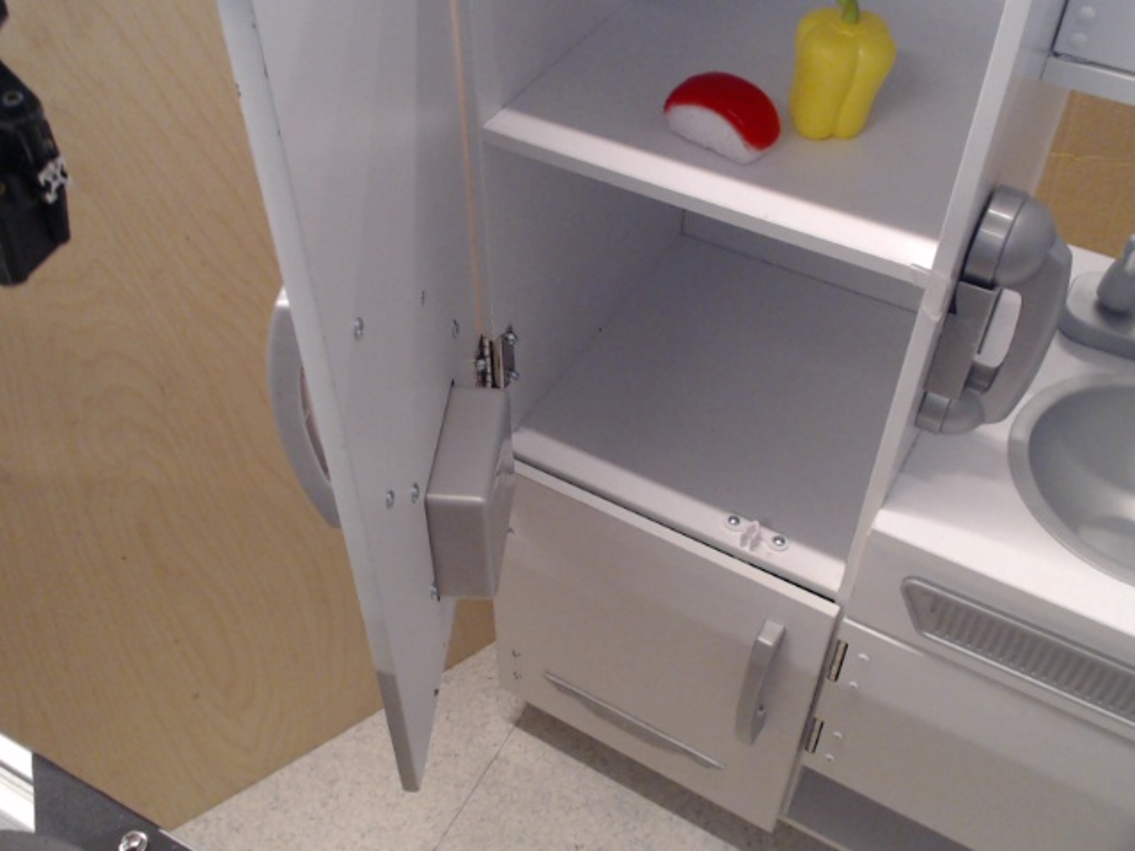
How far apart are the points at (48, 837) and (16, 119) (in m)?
0.184
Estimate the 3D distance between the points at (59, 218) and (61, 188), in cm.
1.5
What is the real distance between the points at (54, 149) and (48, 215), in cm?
3.9
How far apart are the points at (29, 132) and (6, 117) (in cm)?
1.0
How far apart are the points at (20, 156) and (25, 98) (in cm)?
1.9
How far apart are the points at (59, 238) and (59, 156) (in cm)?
4.7
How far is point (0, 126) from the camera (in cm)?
30.0
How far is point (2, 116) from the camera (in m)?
0.287
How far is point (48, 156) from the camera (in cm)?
30.5
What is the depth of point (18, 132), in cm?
29.5
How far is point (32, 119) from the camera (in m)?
0.291
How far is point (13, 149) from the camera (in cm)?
30.3
